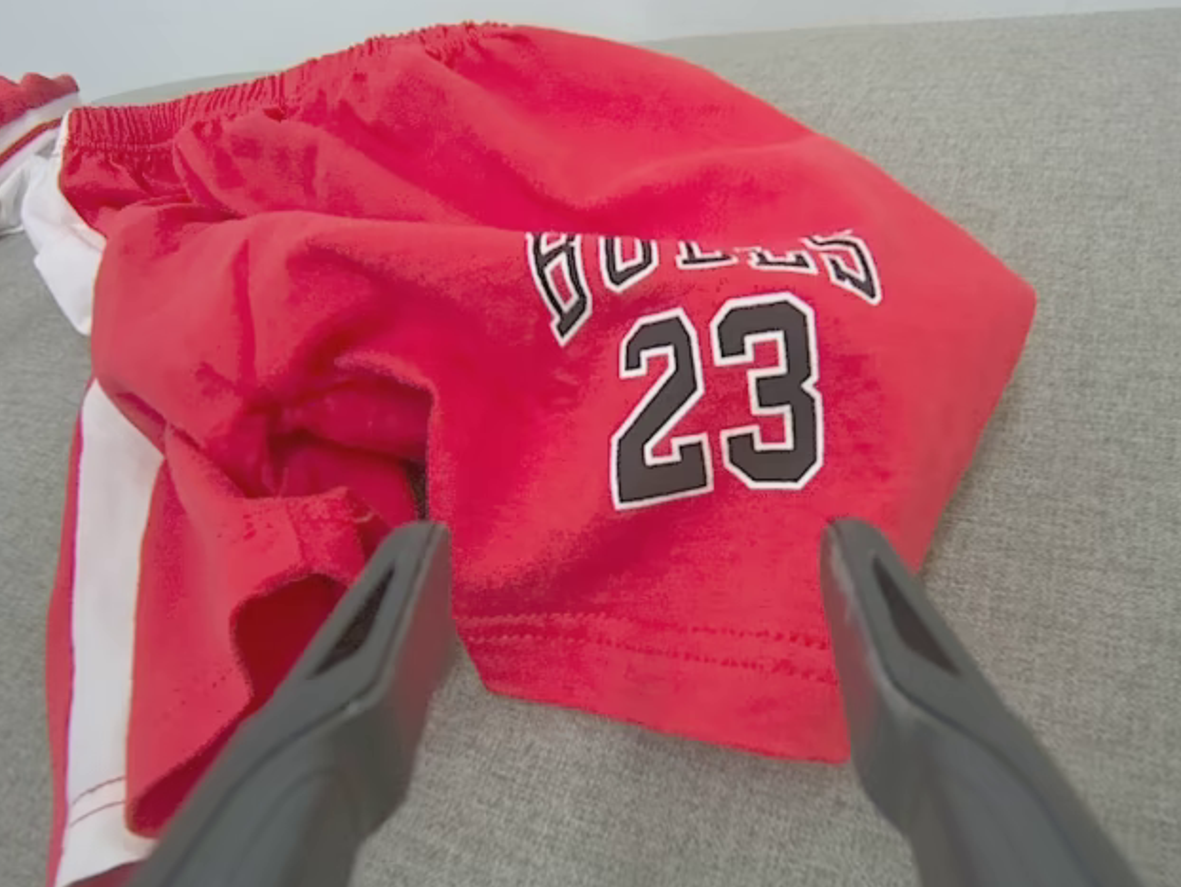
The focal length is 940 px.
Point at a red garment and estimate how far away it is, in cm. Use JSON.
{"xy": [494, 264], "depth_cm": 16.7}
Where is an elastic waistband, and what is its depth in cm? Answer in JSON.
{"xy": [114, 132], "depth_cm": 30.7}
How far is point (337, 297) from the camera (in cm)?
17.9
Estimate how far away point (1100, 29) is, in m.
0.323
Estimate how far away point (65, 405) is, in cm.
28.2
